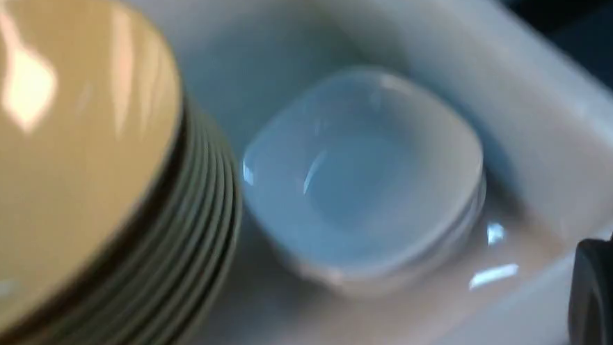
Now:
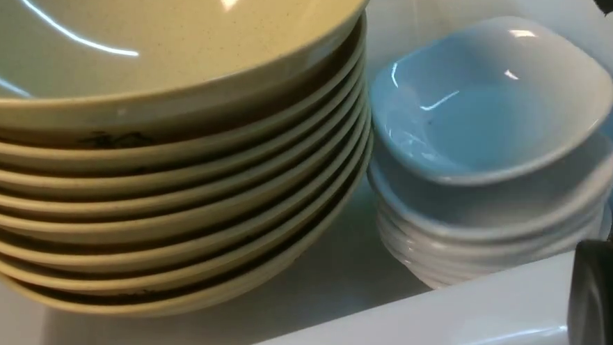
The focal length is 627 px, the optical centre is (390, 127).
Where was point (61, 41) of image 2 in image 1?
out of view
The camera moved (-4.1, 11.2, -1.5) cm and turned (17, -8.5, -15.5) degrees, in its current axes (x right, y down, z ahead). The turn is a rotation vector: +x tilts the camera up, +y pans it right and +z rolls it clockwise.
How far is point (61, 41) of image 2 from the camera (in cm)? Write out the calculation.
Match in image 1: out of view, so can't triangulate
Depth ~ 36.5 cm
